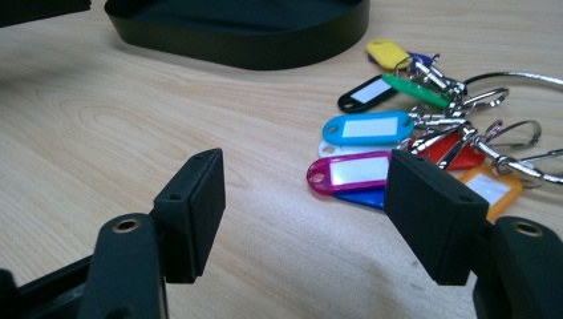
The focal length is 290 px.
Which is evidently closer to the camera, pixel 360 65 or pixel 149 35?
pixel 360 65

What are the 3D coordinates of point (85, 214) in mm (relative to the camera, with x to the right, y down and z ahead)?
(-107, 30, 158)

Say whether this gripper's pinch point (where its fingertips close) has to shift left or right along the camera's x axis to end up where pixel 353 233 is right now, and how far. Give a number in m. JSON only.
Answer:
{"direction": "right", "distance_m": 0.023}

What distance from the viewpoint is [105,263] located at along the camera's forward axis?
0.054 metres

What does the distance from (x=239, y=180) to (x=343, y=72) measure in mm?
116

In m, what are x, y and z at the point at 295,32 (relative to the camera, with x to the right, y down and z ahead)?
(0.010, -0.090, 0.204)

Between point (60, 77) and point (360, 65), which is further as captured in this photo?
point (60, 77)

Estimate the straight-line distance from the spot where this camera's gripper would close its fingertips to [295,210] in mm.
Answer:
33

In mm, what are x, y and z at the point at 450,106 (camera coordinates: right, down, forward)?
(92, -28, 155)

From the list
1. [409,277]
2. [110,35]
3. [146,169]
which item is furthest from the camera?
[110,35]

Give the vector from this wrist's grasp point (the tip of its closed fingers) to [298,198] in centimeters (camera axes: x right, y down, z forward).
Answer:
(0.0, 1.3, 3.2)

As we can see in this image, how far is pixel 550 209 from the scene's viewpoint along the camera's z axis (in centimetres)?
12.2

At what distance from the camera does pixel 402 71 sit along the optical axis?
0.197 m

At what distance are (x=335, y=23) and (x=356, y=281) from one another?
0.573 ft

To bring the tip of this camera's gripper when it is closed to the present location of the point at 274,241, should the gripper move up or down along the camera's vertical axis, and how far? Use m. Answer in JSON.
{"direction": "down", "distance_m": 0.031}

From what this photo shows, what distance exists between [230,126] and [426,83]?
125 mm

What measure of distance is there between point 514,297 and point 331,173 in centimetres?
9.6

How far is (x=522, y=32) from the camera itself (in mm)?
215

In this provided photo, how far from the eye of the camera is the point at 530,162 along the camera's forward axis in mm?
138

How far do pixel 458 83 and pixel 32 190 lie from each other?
26.1 cm

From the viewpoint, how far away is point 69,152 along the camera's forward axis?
7.76 inches

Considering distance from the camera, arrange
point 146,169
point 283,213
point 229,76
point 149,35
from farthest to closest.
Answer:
point 149,35 > point 229,76 > point 146,169 > point 283,213

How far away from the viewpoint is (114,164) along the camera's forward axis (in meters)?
0.182

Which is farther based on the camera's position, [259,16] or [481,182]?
[259,16]

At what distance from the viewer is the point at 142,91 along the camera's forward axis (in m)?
0.236

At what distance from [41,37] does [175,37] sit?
0.229m

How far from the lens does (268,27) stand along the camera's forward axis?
279mm
